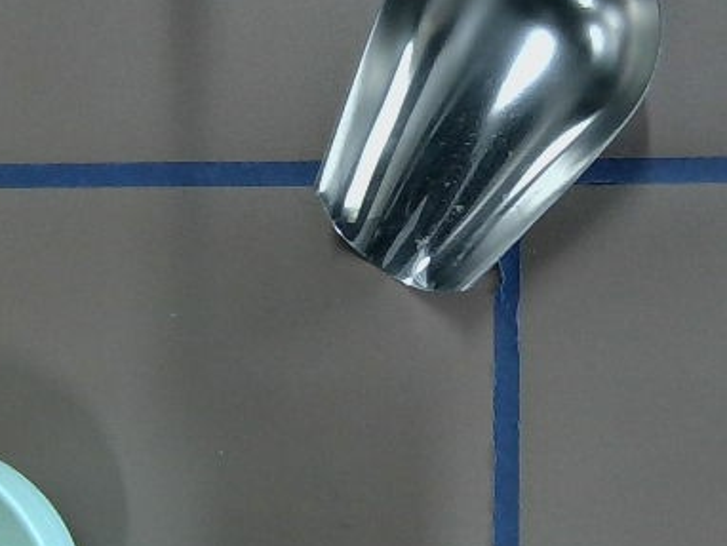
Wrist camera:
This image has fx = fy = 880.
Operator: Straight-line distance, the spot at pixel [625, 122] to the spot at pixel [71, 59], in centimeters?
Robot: 22.6cm
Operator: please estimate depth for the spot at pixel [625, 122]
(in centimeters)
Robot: 29.9cm
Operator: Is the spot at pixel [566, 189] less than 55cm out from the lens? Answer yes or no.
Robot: yes
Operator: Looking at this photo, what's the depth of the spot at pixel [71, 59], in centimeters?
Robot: 37.2cm
